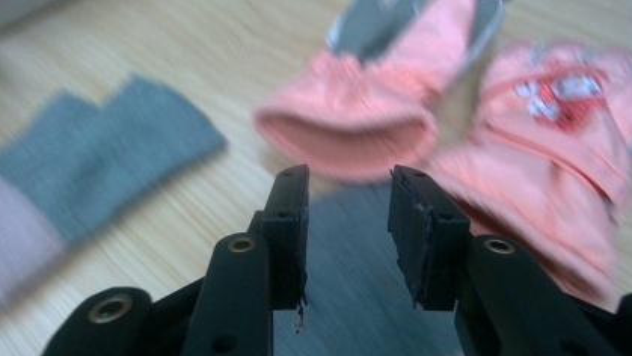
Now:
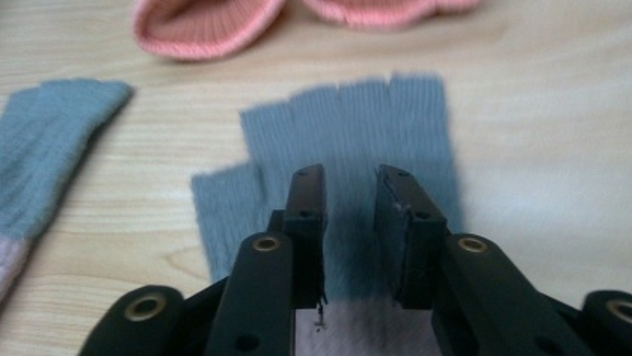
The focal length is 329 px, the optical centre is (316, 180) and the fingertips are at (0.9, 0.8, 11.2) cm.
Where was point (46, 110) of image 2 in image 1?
[147, 117]
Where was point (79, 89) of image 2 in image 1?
[182, 113]
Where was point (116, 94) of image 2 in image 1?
[208, 141]
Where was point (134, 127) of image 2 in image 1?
[208, 186]
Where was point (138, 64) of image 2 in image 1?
[242, 115]
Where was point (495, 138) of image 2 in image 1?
out of view
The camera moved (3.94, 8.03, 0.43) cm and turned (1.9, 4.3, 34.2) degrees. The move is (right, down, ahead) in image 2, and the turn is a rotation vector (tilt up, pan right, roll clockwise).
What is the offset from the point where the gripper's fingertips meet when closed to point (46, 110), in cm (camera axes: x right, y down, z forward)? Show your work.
Same point in image 1: (147, 117)
Lens distortion: small
Without the rotation = (147, 117) rotated by (-1.9, -4.3, -34.2) degrees = (112, 243)
Disparity in y = 243 - 110 = 133 px
Pixels from centre = 243 - 180 = 63 px
Depth = (focal length · move down - pixels from centre · move ahead) / disparity = (329 · 8.03 - 63 · 0.43) / 133 = (2641.87 - 27.09) / 133 = 2614.78 / 133 = 19.7 cm
Right of the camera ≈ -16.5 cm
Down from the camera ≈ -4.2 cm
Offset = (right, down, depth) - fingertips = (-16.5, -4.2, 19.7) - (0.9, 0.8, 11.2) = (-17.4, -5.0, 8.5) cm
Would closing now pinch that exact spot? no
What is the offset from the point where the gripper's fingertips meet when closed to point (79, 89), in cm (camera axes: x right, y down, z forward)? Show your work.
Same point in image 1: (182, 113)
Lens distortion: small
Without the rotation = (182, 113) rotated by (-1.9, -4.3, -34.2) degrees = (142, 218)
Disparity in y = 218 - 89 = 129 px
Pixels from centre = 218 - 180 = 38 px
Depth = (focal length · move down - pixels from centre · move ahead) / disparity = (329 · 8.03 - 38 · 0.43) / 129 = (2641.87 - 16.34) / 129 = 2625.53 / 129 = 20.4 cm
Right of the camera ≈ -15.0 cm
Down from the camera ≈ -5.7 cm
Offset = (right, down, depth) - fingertips = (-15.0, -5.7, 20.4) - (0.9, 0.8, 11.2) = (-15.9, -6.5, 9.2) cm
Would closing now pinch that exact spot? no
